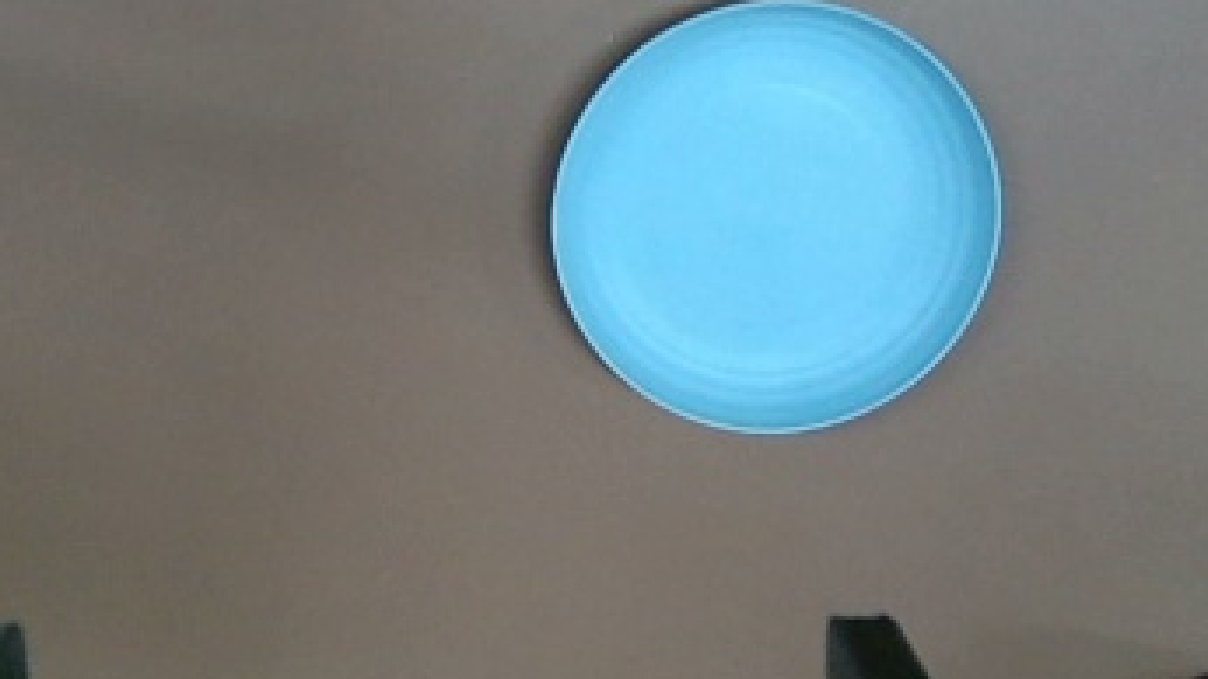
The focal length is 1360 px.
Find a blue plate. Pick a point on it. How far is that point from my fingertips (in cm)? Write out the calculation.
Where the fingertips would meet: at (434, 639), depth ≈ 16.4 cm
Blue plate: at (775, 190), depth ≈ 62.1 cm
Ahead = object depth - fingertip depth = 62.1 - 16.4 = 45.7 cm
Right of the fingertips ≈ 12.6 cm
Down from the fingertips ≈ -3.9 cm
Total distance = √(ahead² + right² + down²) = √(45.7² + 12.6² + (-3.9)²) = 47.6 cm
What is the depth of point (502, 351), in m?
0.644
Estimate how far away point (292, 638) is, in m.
0.679
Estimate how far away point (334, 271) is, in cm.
63.7
